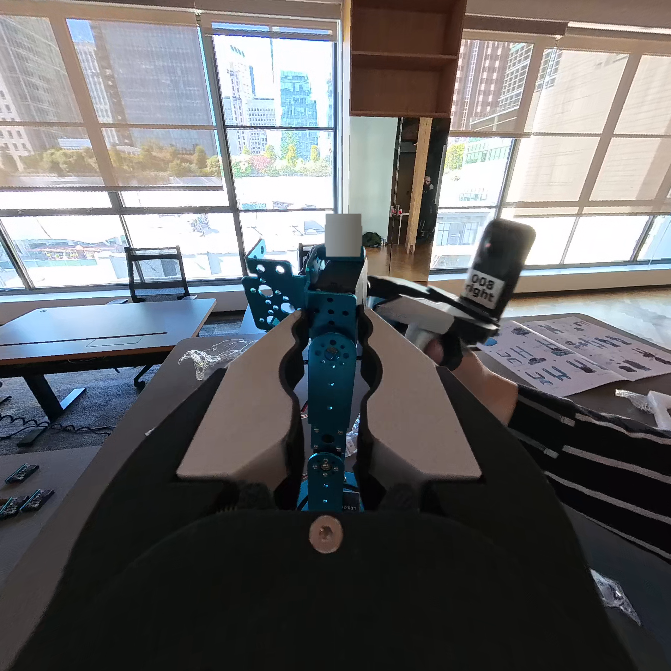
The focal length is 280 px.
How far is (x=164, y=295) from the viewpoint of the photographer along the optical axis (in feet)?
8.05

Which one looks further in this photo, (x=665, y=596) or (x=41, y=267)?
(x=41, y=267)

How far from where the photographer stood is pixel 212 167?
10.050 feet

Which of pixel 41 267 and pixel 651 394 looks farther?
pixel 41 267

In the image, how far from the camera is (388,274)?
3.23 meters

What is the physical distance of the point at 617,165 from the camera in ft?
12.05

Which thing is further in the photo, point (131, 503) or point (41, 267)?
point (41, 267)

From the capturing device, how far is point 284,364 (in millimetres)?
96

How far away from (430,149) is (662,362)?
9.200ft

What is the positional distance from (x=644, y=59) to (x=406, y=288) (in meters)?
5.37

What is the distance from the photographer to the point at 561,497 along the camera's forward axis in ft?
0.89

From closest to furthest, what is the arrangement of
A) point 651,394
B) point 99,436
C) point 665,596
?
point 665,596 → point 651,394 → point 99,436

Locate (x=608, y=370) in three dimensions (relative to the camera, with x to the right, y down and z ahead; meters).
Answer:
(0.584, 0.075, 0.608)

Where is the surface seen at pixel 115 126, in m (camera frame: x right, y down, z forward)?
(-2.164, -2.056, 2.798)

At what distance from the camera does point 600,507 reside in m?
0.25

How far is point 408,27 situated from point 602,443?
3650 millimetres

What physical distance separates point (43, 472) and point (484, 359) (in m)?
1.24

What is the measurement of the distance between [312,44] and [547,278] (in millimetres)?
3958

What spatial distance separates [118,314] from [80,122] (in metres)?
2.31

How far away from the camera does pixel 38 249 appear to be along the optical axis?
10.465 ft

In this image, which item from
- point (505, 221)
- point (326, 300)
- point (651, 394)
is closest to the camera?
point (326, 300)

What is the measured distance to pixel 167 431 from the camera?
74 millimetres

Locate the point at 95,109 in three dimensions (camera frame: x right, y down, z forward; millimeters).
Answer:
(-2292, -2164, 2716)
